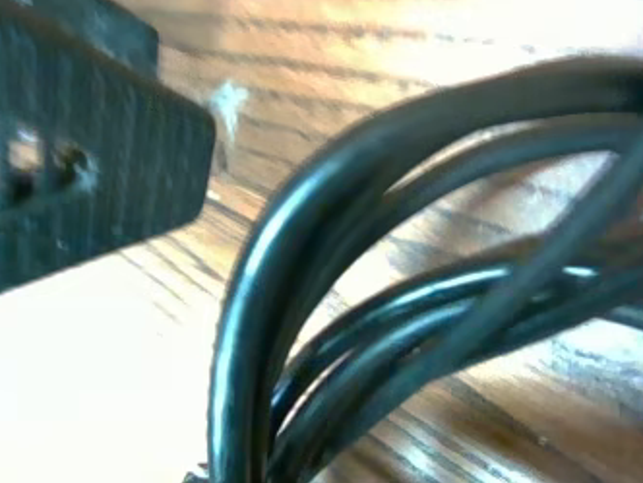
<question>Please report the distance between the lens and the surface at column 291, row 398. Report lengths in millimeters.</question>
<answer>about 101 millimeters</answer>
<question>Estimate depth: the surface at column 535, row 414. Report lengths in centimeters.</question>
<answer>about 9.9 centimeters</answer>
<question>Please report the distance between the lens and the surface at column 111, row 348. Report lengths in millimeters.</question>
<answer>about 160 millimeters</answer>
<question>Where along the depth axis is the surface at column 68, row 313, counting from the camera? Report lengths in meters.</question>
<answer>about 0.170 meters</answer>
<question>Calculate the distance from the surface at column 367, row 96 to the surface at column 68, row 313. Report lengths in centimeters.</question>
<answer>about 10.7 centimeters</answer>
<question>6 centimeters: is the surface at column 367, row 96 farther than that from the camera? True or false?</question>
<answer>true</answer>
